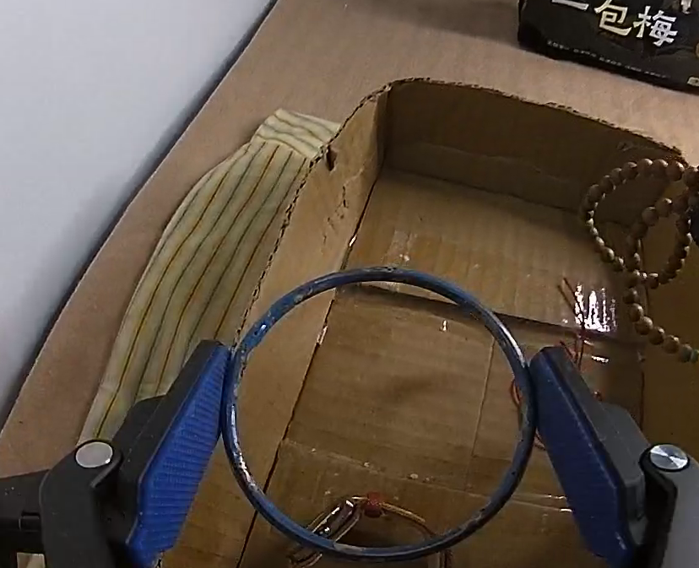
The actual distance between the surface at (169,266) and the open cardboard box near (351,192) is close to 9.7 centimetres.
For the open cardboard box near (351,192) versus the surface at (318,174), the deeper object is the open cardboard box near (351,192).
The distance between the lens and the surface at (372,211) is 26.2 centimetres.
